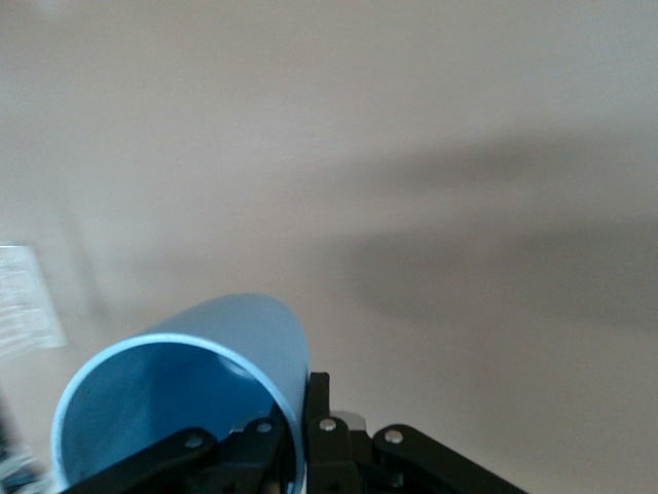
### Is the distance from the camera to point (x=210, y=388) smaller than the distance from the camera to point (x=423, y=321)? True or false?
true

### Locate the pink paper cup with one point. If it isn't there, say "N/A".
N/A

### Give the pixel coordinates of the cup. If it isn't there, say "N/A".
(x=194, y=392)

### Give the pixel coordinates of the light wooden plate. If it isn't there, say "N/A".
N/A

